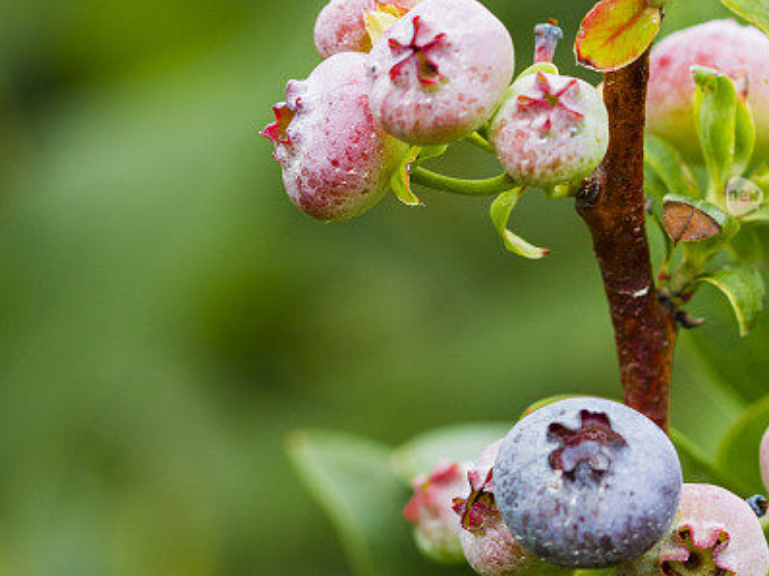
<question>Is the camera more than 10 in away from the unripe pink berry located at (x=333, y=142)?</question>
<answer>no</answer>
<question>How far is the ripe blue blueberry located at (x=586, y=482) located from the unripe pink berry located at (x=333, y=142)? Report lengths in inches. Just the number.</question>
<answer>1.3</answer>
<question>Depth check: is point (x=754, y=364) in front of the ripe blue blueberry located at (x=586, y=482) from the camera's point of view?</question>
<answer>no</answer>
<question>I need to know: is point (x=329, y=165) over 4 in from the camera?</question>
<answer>yes</answer>
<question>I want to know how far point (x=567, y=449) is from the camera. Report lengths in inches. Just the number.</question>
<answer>7.4</answer>
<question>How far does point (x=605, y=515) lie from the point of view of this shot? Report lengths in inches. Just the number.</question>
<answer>7.4</answer>
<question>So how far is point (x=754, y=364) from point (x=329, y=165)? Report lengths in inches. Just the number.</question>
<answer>3.1</answer>
